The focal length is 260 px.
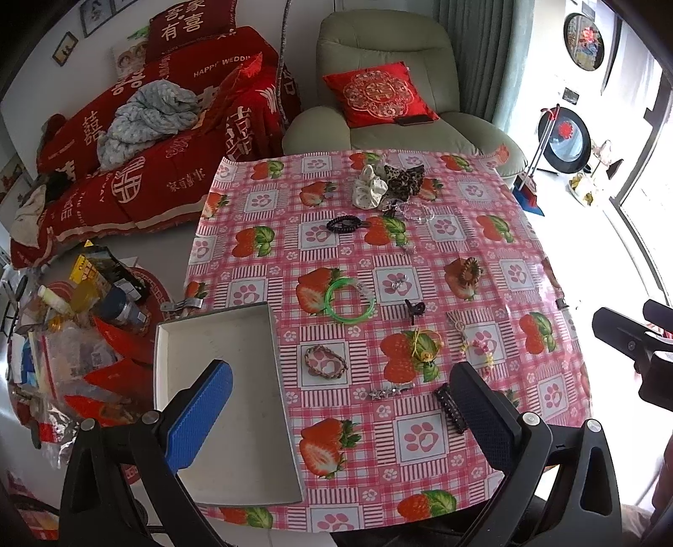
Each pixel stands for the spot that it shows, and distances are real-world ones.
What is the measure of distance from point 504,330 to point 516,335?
25 mm

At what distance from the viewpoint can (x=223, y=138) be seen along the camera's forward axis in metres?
0.903

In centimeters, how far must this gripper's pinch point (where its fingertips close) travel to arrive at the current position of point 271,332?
24.3

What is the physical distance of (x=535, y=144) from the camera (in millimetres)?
1029

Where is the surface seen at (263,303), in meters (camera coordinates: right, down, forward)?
(-0.113, 0.023, 0.379)

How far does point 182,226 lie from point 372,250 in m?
1.271

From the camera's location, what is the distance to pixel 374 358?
365 millimetres

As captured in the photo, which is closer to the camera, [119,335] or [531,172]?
[119,335]

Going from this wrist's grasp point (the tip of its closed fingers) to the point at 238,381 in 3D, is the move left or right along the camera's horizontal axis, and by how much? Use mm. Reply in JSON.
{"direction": "left", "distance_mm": 149}

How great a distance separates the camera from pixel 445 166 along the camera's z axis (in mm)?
597

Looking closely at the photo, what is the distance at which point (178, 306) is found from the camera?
429 mm

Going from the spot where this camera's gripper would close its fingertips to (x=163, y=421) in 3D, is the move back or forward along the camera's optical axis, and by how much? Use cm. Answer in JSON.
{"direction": "back", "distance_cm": 6.7}

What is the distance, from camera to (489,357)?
0.345m

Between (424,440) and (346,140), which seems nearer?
(424,440)

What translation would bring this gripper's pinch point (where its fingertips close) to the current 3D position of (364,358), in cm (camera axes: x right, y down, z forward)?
(3.7, 6.8, 23.5)

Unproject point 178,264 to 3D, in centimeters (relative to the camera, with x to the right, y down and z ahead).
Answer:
(-80.9, -11.6, 112.8)

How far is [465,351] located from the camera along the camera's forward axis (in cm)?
35.5

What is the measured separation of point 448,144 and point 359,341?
0.842 meters

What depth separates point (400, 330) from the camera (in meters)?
0.385

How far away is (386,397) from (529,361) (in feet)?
0.845

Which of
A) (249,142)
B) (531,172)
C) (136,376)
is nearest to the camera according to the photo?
(136,376)

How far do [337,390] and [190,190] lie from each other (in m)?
1.184

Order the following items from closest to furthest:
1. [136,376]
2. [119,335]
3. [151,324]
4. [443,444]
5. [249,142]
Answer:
[443,444] → [136,376] → [119,335] → [151,324] → [249,142]

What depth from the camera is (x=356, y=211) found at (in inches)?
20.13

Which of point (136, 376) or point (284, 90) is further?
point (284, 90)

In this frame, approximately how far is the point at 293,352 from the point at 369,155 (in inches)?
20.88

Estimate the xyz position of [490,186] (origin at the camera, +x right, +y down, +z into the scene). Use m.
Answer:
(0.393, -0.264, 0.558)
